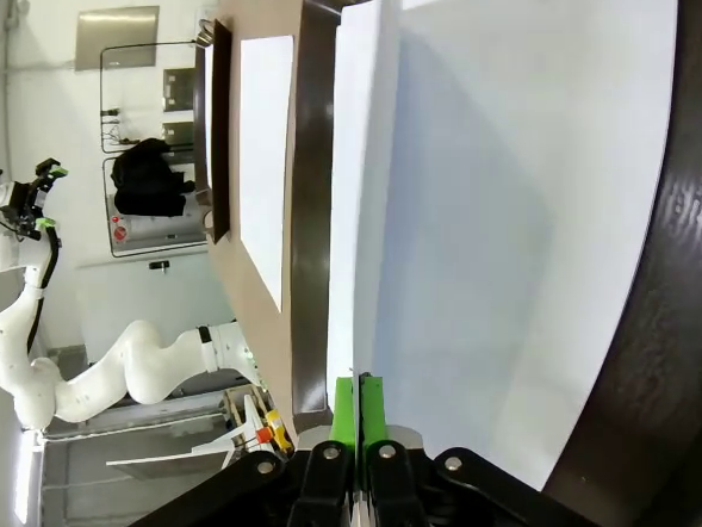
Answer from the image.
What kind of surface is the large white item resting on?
A dark brown, wood-like surface
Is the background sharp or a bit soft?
A bit soft
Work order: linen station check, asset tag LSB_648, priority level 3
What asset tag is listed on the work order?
LSB_648
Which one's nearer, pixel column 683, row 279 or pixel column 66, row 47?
pixel column 683, row 279
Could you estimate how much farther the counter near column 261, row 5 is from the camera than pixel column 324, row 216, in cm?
13.9
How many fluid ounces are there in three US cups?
Three US cups equal 24 US fluid ounces.
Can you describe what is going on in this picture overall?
A gripper with green fingertips is at the edge of a large white sheet-like item lying on a dark brown surface. Behind it are a tan surface with another white piece on it, a white robot arm, and assorted equipment by a pale wall. The view is turned on its side.
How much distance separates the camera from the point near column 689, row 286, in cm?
8.7
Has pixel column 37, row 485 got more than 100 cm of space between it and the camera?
Yes.
